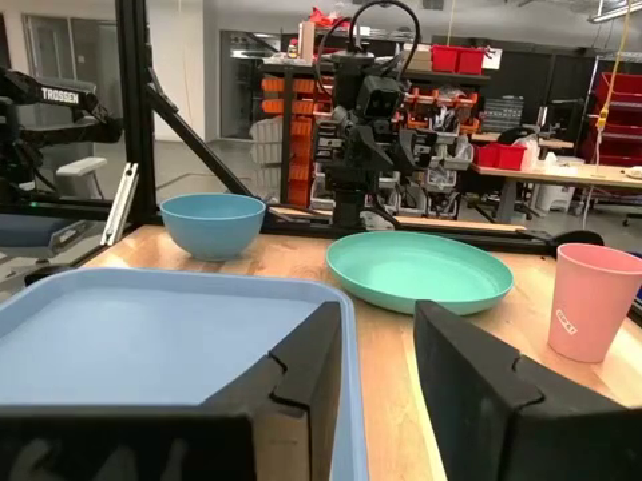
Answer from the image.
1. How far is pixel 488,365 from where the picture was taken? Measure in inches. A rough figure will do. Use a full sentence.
Measured from the camera, pixel 488,365 is 3 in away.
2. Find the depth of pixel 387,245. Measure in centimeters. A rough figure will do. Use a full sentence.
In camera coordinates, pixel 387,245 has a depth of 68 cm.
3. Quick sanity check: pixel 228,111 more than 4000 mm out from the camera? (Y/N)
Y
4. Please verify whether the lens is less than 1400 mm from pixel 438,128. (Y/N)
N
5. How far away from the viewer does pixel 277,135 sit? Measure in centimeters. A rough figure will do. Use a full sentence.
The estimated depth of pixel 277,135 from the camera is 255 cm.
